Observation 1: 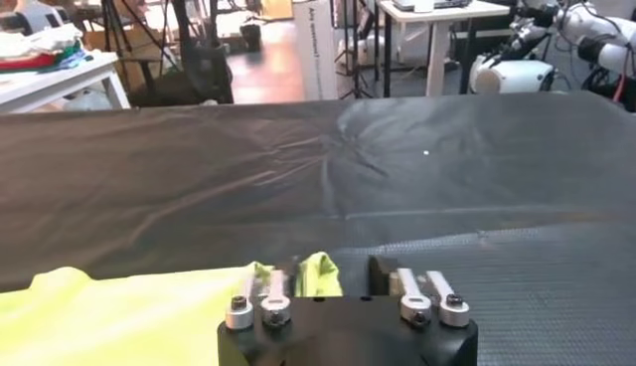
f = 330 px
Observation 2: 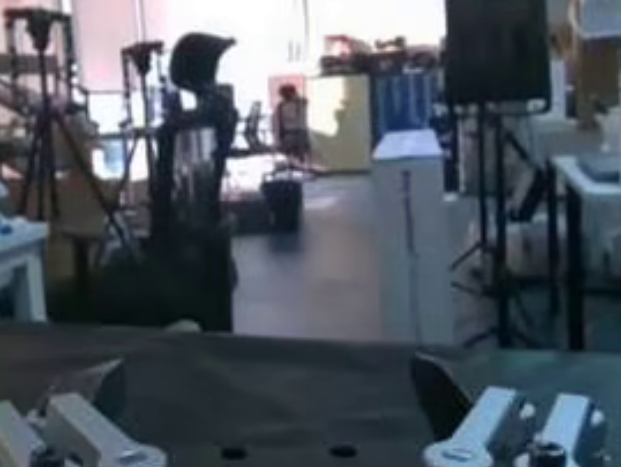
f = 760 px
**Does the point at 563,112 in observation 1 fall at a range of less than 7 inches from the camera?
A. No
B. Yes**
A

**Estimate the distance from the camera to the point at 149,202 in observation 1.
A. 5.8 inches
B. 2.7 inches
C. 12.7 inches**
C

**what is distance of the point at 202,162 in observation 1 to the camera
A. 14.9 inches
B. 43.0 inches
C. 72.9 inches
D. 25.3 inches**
A

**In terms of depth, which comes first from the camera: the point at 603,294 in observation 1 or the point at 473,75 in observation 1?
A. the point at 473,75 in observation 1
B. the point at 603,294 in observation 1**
B

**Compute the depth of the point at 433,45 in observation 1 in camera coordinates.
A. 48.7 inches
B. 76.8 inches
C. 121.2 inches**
A

